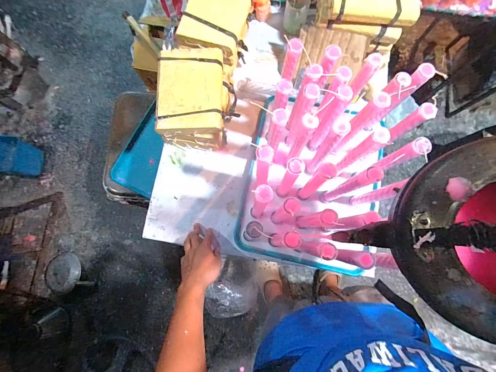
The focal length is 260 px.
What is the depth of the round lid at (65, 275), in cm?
136.9
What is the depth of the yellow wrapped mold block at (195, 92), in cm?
68.5
